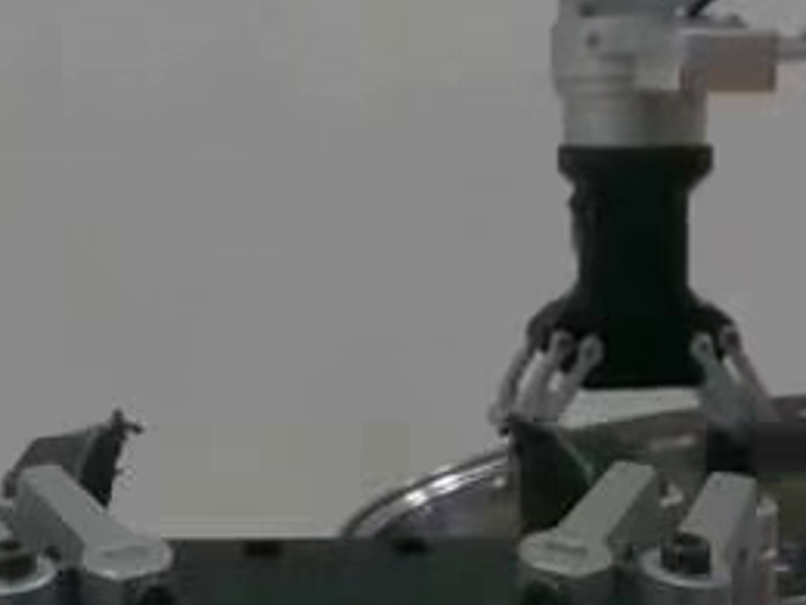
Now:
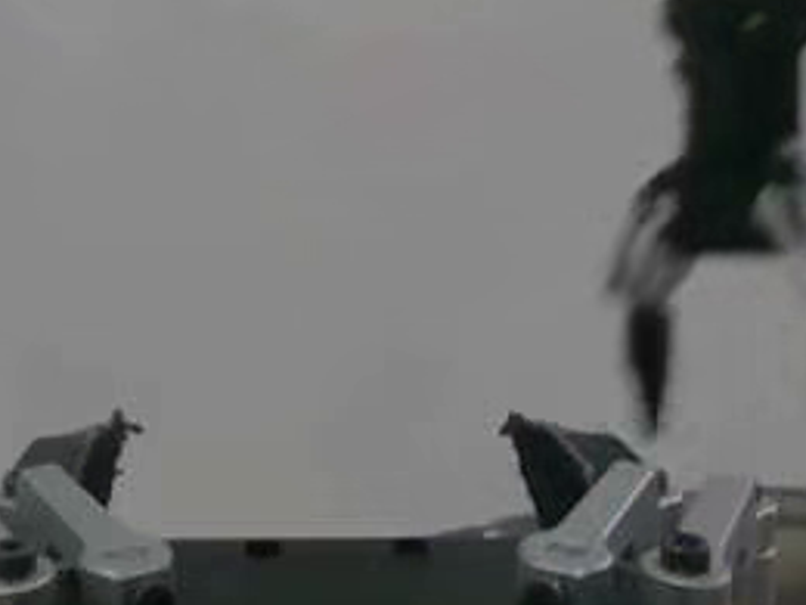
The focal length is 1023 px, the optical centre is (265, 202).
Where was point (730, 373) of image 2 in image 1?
[790, 290]
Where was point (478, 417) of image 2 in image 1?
hidden
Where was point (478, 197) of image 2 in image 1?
[535, 119]
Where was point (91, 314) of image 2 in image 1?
[155, 244]
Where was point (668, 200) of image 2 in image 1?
moved
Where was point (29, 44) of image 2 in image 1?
out of view
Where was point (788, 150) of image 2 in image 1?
moved
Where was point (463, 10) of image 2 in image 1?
out of view
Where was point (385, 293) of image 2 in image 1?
[444, 216]
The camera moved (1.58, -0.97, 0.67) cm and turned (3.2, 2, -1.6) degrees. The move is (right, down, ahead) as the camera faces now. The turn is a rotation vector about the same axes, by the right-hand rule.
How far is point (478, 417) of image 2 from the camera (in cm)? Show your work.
Same point in image 1: hidden, so can't triangulate
Estimated depth ≈ 73.0 cm
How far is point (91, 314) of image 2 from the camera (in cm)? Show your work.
Same point in image 1: (155, 244)
Lens distortion: small
With the camera's turn undone = (155, 244) rotated by (-3.2, -2, 1.6) degrees = (116, 298)
Parallax in x = 116 - 91 = 25 px
Pixels from centre = 116 - 265 = -149 px
Depth = (focal length * move right - pixels from centre * move ahead) / parallax = (1023 * 1.58 - (-149) * 0.67) / 25 = (1616.34 - (-99.83)) / 25 = 1716.17 / 25 = 68.6 cm
